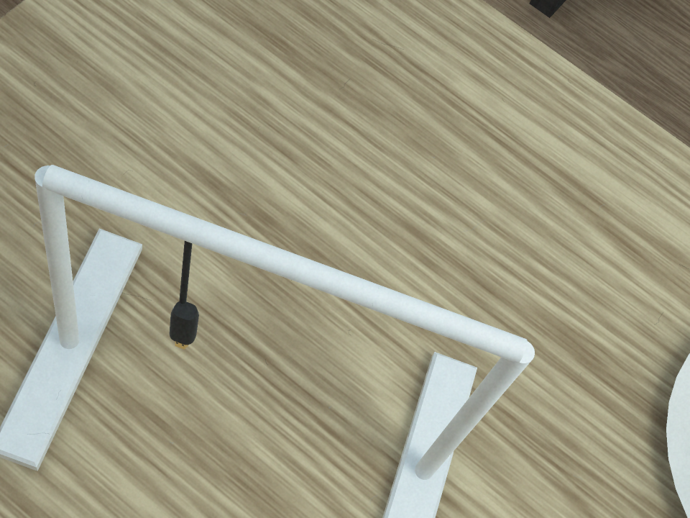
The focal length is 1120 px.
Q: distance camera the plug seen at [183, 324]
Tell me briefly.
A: Around 58.9 cm.
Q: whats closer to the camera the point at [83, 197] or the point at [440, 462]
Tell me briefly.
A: Looks like the point at [83, 197].
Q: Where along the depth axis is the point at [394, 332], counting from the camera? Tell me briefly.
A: Estimated at 74.6 cm.
